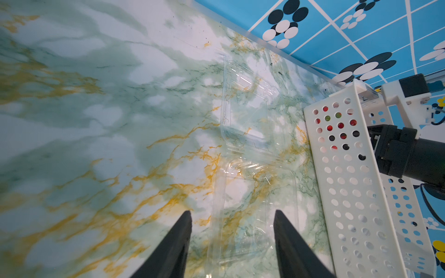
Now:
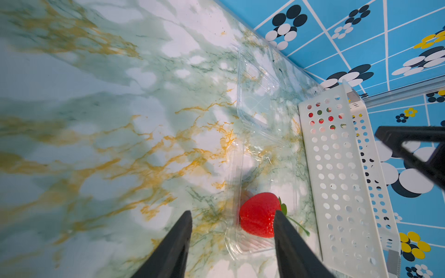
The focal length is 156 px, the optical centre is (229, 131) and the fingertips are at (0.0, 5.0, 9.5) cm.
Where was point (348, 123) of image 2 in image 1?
[361, 130]
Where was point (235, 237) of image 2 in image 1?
out of view
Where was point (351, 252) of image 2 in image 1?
out of view
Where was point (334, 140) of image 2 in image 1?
[345, 151]
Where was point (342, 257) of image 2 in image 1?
out of view
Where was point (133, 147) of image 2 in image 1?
[94, 198]
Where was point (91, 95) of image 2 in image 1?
[41, 147]
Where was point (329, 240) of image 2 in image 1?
[344, 264]
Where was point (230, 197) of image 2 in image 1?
[218, 233]
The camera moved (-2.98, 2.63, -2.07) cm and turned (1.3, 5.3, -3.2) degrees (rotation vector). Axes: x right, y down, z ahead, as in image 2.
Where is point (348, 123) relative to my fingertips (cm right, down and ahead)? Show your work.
Same point in image 1: (361, 130)
Lens distortion: small
With the camera's turn undone = (361, 130) rotated by (-1.3, -5.3, 3.2) degrees = (338, 140)
Disparity in y = 140 − 123 = 17 px
Pixels from centre = 140 − 131 = 9 px
Depth = (focal length × move down − pixels from centre × move ahead) / disparity = (156 × 2.63 − 9 × (-2.07)) / 17 = (410.28 − (-18.63)) / 17 = 428.91 / 17 = 25.2 cm
Right of the camera ≈ 19.1 cm
Down from the camera ≈ -1.0 cm
Offset = (right, down, depth) − fingertips = (19.1, -1.0, 25.2) − (0.0, 5.0, 9.5) = (19.1, -6.0, 15.7) cm
Between the fingers? no
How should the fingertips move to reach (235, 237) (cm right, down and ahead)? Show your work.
Same point in image 1: out of view, so can't triangulate
Depth by eye ≈ 15.6 cm
Right of the camera ≈ 0.6 cm
Down from the camera ≈ 10.0 cm
Offset = (right, down, depth) − fingertips = (0.6, 10.0, 15.6) − (0.0, 5.0, 9.5) = (0.6, 5.0, 6.1) cm
Between the fingers? no
